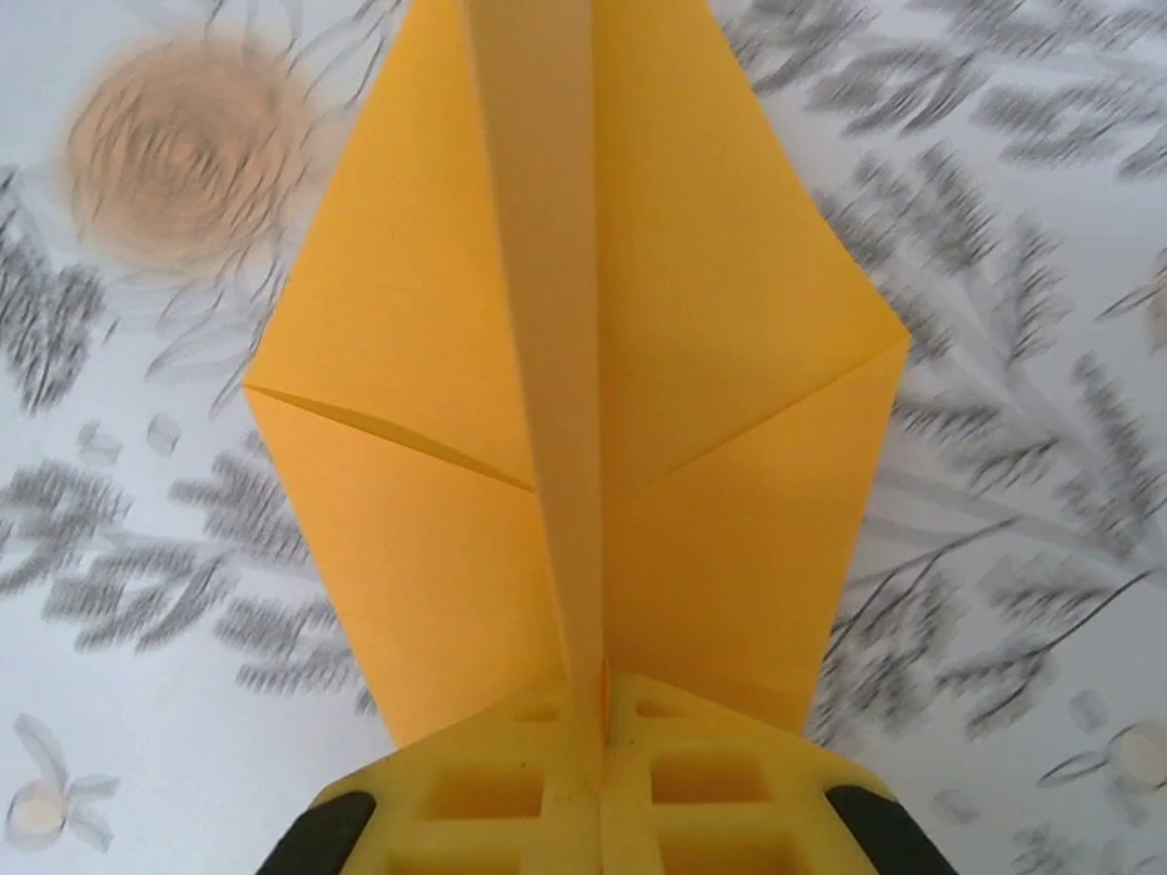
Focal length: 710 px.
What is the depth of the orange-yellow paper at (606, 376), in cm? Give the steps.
Physical span: about 8.1 cm
Opposite edges: (248, 376), (896, 376)
Apparent span = 896 - 248 = 648 px
Depth = focal length * physical span / apparent span = 710 * 8.1 / 648 = 8.9 cm
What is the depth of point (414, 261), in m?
0.088
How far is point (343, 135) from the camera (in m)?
0.116
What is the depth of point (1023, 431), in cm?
10.7
